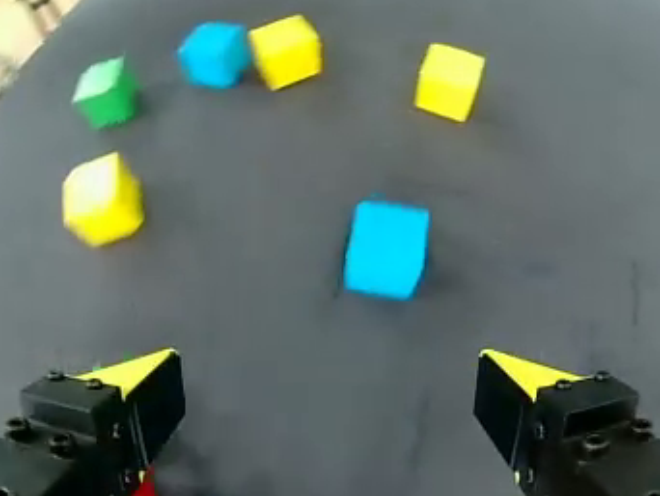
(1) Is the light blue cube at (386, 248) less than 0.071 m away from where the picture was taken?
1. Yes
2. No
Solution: 2. No
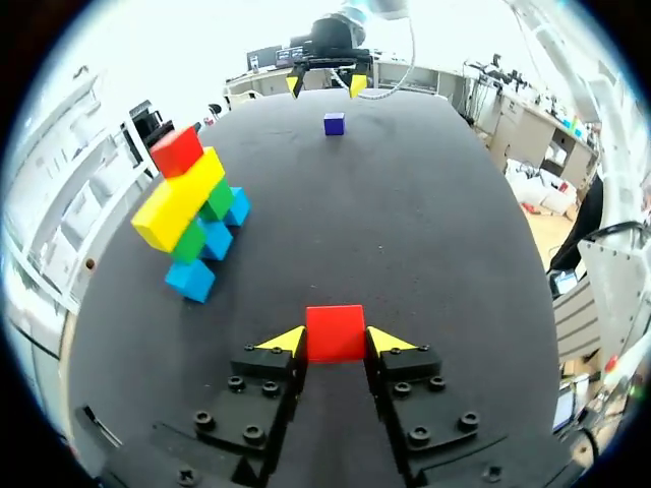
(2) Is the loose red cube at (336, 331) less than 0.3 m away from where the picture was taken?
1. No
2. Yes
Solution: 2. Yes
